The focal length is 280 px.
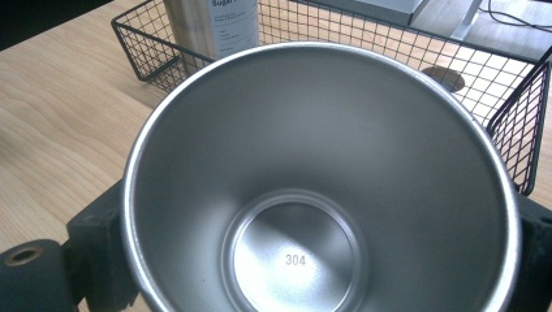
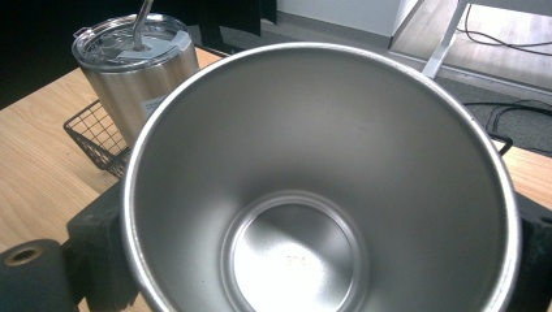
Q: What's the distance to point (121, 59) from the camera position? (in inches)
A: 8.0
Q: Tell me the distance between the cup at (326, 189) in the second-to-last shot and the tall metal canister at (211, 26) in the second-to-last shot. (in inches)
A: 7.7
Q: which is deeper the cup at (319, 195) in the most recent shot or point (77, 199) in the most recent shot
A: point (77, 199) in the most recent shot
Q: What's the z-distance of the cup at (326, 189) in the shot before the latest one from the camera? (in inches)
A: 4.6
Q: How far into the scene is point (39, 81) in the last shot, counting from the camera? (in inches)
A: 31.4
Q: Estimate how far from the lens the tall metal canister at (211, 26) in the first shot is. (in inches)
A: 9.7
